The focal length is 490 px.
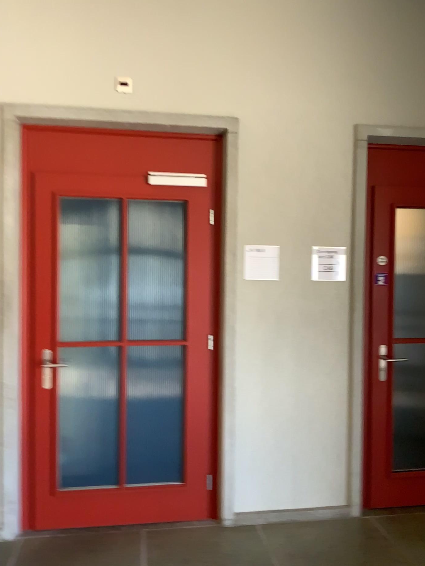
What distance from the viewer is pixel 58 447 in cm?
371

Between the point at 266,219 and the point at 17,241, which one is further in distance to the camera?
the point at 266,219

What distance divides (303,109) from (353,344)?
4.93 ft

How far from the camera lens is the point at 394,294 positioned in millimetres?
3188

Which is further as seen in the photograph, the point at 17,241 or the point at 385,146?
the point at 385,146

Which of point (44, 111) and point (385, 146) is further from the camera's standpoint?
point (385, 146)

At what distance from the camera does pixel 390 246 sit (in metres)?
3.18

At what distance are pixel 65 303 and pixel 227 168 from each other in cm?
167

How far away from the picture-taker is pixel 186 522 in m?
3.03

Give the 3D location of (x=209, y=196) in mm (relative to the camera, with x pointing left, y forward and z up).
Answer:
(18, 3032, 539)

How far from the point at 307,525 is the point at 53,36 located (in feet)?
10.7

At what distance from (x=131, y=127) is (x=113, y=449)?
242 centimetres

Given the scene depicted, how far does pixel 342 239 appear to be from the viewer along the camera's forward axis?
3.08 metres

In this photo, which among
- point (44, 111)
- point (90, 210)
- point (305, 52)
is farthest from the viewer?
point (90, 210)

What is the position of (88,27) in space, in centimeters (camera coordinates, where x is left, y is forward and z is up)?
(72, 280, 148)

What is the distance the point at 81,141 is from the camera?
2.91 metres

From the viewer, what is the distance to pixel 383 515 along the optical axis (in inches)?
124

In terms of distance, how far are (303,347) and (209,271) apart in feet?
2.47

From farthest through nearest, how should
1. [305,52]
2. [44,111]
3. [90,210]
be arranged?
[90,210] > [305,52] > [44,111]

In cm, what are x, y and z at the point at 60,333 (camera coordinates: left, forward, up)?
(117, 377, -39)

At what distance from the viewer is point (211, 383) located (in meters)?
3.06

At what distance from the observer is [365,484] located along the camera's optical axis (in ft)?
10.4

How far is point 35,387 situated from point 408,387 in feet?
7.69
